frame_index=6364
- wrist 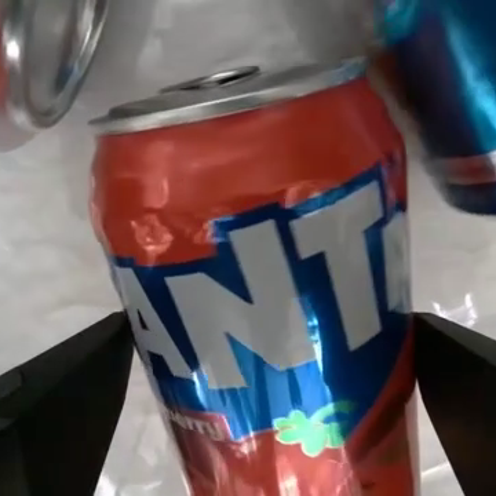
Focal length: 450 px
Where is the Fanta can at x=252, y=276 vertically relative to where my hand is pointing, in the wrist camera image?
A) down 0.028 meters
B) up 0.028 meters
B

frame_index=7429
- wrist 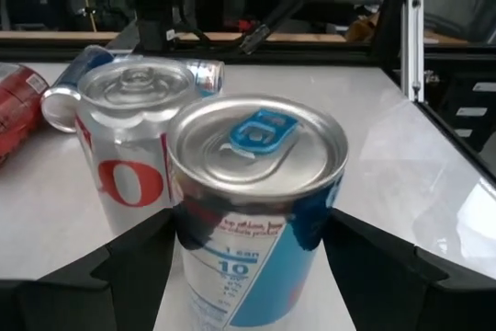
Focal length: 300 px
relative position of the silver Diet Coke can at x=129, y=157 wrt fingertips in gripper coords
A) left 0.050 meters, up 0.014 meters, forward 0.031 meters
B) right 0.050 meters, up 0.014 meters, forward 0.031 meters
A

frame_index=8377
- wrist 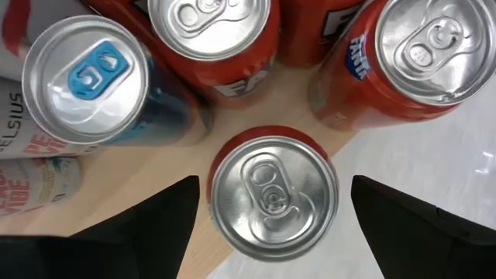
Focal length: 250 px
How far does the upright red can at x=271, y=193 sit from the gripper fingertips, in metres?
0.014 meters

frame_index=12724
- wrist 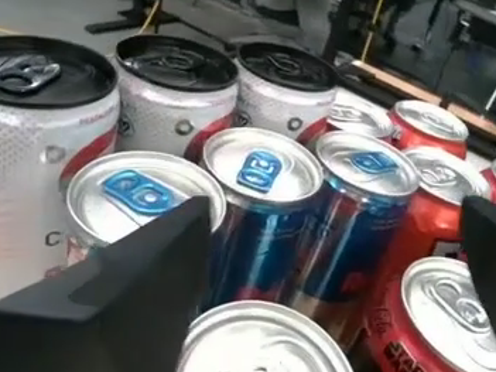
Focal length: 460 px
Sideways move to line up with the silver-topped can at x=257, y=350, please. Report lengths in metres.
left 0.020 meters

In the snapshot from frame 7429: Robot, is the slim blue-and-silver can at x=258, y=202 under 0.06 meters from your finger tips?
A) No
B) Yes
B

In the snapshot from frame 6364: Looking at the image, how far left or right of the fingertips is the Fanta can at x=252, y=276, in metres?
left 0.005 meters

